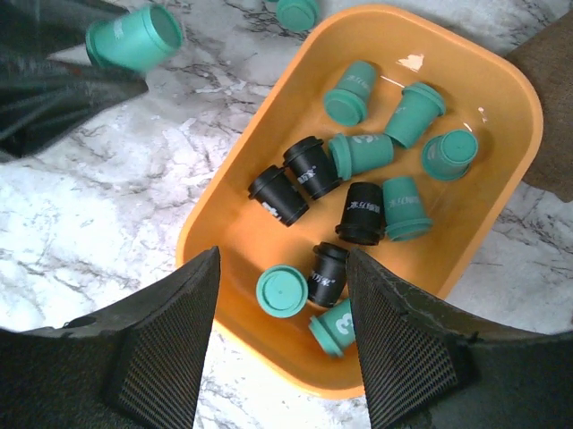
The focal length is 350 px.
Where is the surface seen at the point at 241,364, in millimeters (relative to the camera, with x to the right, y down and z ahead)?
(-39, 121, 287)

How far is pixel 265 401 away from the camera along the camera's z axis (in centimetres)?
28.1

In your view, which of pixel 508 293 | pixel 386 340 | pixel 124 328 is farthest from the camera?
pixel 508 293

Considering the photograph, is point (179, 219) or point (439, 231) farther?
point (179, 219)

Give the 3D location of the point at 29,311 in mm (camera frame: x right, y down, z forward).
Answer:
(-237, 87, 318)

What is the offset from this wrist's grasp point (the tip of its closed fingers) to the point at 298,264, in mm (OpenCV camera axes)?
(14, 21, 136)

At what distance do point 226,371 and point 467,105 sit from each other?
0.928 feet

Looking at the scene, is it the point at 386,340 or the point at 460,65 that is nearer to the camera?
the point at 386,340

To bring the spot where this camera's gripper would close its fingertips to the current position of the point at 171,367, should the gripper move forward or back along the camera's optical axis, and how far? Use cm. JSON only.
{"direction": "back", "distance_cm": 6.3}

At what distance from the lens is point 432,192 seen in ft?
0.903

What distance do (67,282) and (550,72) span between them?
0.409m

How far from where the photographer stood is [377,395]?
0.329ft

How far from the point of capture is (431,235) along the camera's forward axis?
269mm

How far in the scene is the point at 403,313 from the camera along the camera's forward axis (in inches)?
3.20

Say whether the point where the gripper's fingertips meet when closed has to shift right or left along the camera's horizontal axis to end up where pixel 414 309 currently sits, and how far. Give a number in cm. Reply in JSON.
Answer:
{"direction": "right", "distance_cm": 3.6}

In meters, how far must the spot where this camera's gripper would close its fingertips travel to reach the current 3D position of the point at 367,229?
0.116

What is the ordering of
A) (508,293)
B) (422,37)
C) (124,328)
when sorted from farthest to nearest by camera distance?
(508,293) > (422,37) > (124,328)

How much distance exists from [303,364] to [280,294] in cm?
4.9

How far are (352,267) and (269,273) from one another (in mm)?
118

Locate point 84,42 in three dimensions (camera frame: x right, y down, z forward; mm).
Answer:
(-118, -101, 201)

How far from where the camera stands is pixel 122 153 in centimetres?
32.3

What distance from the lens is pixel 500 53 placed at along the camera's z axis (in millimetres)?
284

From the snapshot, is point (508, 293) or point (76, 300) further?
point (76, 300)

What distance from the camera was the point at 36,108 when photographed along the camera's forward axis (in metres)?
0.172

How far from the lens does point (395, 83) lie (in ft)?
0.940

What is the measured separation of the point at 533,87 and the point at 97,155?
1.164 ft

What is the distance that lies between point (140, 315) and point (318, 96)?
25.1 centimetres
